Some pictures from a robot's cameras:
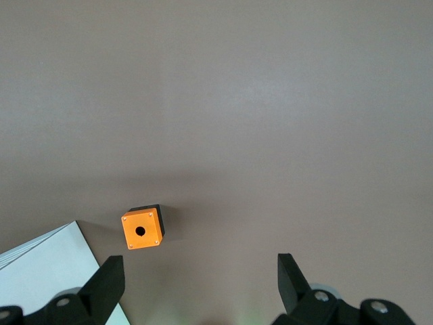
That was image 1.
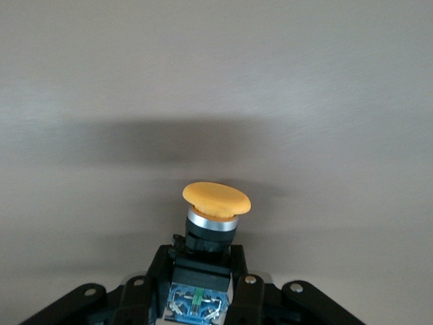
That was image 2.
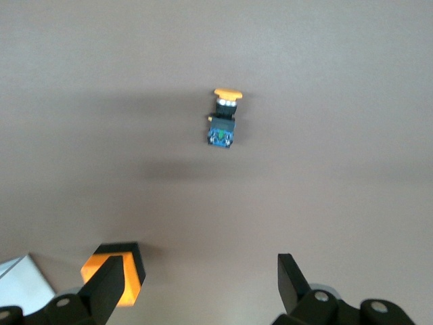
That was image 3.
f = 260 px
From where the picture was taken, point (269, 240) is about 44.7 cm away.
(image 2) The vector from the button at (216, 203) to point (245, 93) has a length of 7.0 cm.
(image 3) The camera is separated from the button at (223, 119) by 35.8 cm.
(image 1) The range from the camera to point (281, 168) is 61.3 cm.
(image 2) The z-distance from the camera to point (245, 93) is 16.1 cm.
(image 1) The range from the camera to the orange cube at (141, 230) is 58.1 cm.
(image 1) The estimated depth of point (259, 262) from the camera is 64.7 cm.
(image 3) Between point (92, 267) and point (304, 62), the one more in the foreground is point (304, 62).
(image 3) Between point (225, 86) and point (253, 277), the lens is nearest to point (225, 86).
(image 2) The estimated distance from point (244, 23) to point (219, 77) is 3.4 cm.
